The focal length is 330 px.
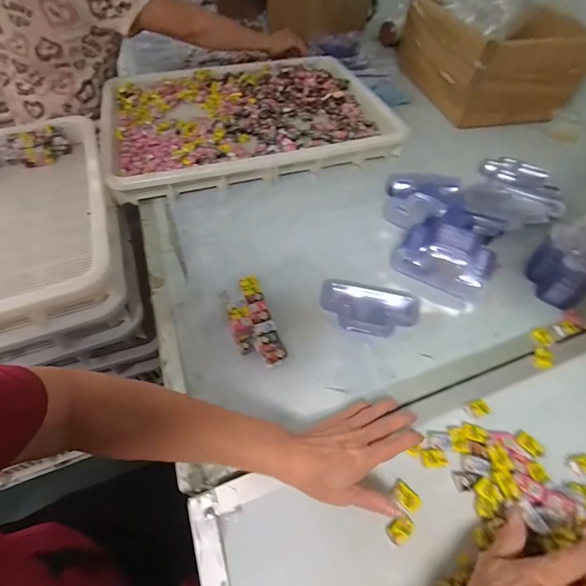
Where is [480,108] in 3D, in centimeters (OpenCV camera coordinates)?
(46.4, -45.5, 82.7)

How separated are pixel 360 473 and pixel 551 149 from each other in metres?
0.974

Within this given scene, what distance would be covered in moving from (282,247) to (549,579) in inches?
19.74

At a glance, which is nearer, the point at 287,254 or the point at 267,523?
the point at 267,523

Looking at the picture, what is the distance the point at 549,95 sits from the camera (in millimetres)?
791

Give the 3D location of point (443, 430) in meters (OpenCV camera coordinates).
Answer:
(0.181, 0.165, 0.401)

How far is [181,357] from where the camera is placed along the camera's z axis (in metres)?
0.469

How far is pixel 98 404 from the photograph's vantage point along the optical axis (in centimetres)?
28.2

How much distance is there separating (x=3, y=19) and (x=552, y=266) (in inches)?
46.29

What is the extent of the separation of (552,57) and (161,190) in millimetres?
886

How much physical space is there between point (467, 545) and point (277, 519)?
193mm

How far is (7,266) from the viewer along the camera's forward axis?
512 mm

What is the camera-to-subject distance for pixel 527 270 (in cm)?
56.2

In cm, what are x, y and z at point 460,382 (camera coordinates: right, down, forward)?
(22.2, 11.8, 44.4)

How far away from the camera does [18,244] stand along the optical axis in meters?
0.566

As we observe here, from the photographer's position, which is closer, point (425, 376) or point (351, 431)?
point (351, 431)

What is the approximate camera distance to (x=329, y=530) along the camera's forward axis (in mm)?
353

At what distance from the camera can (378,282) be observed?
1.761 feet

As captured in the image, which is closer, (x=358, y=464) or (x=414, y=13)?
(x=358, y=464)

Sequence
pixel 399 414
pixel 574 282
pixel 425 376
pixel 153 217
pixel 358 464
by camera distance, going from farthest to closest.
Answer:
pixel 153 217 > pixel 574 282 > pixel 425 376 > pixel 399 414 > pixel 358 464

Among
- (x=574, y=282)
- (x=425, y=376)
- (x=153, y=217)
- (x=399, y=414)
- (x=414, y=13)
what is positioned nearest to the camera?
(x=399, y=414)

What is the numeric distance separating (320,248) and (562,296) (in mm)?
381

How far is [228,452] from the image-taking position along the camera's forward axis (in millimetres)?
320
